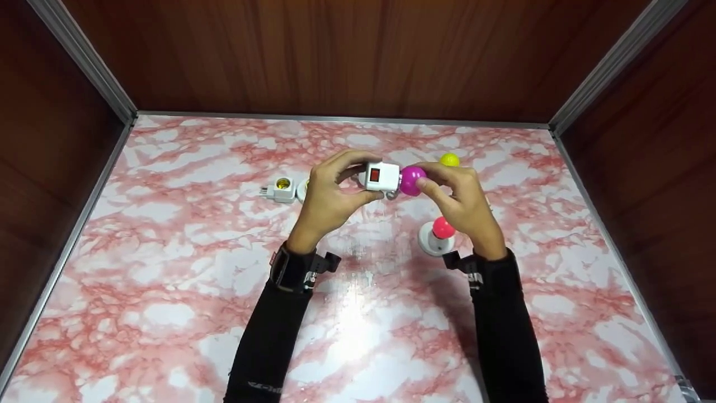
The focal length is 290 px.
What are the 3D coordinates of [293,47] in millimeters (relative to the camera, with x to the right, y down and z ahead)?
(-133, -352, 664)

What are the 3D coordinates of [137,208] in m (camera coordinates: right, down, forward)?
(-0.448, 0.009, 0.613)

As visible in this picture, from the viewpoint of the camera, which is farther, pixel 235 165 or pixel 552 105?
pixel 552 105

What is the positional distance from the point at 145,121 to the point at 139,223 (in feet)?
0.969

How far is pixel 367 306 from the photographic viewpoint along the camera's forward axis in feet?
1.799

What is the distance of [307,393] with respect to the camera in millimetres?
471

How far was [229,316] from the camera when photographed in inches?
20.54

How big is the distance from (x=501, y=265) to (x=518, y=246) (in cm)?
26.9

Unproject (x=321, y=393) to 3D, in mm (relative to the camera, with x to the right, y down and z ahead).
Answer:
(-50, 304, 472)

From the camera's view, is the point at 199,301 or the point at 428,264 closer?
the point at 199,301

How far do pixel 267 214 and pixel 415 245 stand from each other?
1.055 ft

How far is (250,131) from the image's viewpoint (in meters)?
0.748

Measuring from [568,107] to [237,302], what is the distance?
0.962m

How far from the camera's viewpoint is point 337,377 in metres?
0.485

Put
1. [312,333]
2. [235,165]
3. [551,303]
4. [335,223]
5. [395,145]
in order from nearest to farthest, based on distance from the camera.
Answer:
[335,223] → [312,333] → [551,303] → [235,165] → [395,145]

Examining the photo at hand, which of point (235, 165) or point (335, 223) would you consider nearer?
point (335, 223)

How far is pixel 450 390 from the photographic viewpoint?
1.595 feet

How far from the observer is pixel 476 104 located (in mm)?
815

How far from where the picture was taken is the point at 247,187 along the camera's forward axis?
660 mm

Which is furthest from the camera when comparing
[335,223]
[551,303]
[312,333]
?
[551,303]

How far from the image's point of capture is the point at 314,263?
1.374ft

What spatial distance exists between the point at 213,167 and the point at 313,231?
1.349 feet

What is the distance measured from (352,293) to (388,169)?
26.4 cm
